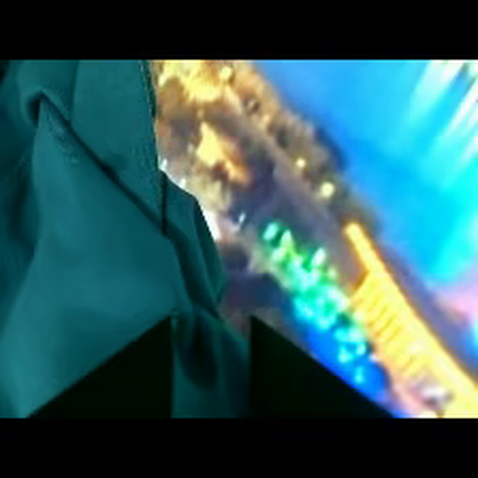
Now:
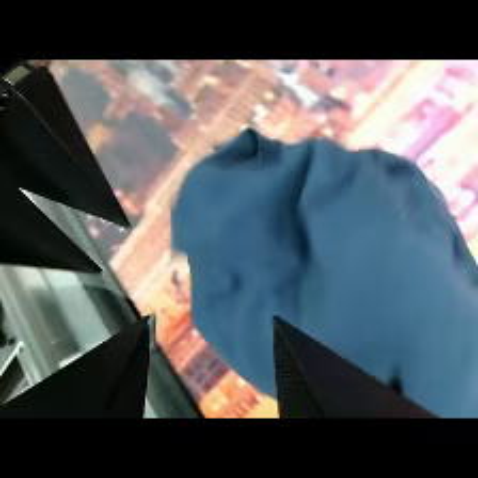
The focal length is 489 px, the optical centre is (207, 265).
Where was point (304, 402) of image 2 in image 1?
on the gripper
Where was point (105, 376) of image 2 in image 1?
on the gripper
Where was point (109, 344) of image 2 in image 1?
on the gripper
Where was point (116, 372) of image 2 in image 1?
on the gripper
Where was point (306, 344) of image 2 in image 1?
on the gripper
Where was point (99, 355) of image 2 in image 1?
on the gripper
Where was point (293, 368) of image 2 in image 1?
on the gripper
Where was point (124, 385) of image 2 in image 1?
on the gripper
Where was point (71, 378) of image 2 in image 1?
on the gripper
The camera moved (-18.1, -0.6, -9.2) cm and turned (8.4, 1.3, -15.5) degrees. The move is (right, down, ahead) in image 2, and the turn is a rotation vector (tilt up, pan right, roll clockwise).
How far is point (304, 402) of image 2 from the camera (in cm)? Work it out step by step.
Match in image 1: it moves with the camera, so can't triangulate
Depth ~ 15.3 cm
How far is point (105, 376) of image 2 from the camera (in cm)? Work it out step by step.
Match in image 1: it moves with the camera, so can't triangulate
Depth ~ 14.2 cm
